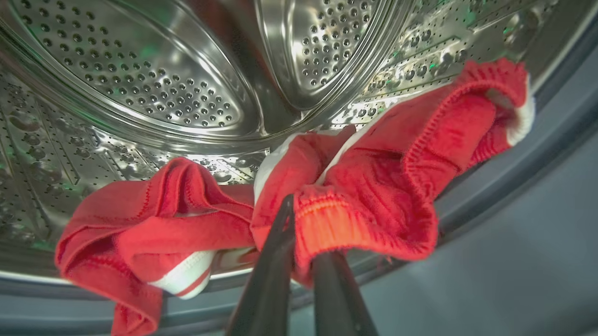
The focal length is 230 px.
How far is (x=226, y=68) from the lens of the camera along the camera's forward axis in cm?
33.5

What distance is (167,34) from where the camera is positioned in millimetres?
306

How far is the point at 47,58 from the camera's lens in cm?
27.6

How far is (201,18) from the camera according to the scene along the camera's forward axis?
0.978ft

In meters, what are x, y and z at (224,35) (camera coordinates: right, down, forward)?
(-0.099, -0.177, 0.313)

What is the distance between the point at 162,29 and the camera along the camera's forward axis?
30.0 cm

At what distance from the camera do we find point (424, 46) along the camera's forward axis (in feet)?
1.001

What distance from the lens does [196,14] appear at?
0.968 ft

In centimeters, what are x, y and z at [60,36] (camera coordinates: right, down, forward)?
(-29.3, -16.3, 27.3)

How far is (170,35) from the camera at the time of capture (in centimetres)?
30.7
